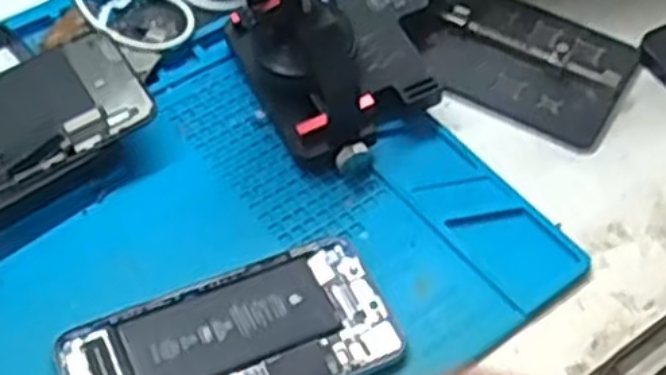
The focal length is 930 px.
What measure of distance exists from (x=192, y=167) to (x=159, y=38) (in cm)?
9.0

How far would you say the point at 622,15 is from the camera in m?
0.564

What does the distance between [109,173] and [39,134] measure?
4.3 cm

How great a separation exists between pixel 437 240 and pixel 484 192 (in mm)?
40

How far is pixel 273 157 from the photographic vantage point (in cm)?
49.6

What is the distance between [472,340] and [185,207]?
159 millimetres

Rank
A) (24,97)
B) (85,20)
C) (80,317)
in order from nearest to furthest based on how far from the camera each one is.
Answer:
(80,317) < (24,97) < (85,20)

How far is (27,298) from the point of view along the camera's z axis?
42.9cm

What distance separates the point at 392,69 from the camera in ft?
1.659

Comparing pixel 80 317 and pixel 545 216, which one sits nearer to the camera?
pixel 80 317

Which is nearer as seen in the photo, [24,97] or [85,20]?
[24,97]

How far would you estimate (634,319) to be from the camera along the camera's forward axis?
1.471 feet

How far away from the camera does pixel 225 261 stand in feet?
1.486

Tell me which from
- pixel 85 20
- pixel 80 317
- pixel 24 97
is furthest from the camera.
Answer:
pixel 85 20

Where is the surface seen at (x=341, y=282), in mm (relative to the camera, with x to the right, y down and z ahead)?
(4, 46, 445)

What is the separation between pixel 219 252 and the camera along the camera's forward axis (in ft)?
1.499

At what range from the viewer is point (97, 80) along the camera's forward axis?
48.0cm

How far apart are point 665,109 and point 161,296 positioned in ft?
1.004

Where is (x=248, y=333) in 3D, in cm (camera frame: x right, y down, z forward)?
(-3.9, 6.7, 42.2)

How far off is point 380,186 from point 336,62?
71 millimetres

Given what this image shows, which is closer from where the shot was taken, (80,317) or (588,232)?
(80,317)

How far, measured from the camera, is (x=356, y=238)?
46.7 cm

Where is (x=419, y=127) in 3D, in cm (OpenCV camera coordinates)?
(4.7, -3.2, 50.8)
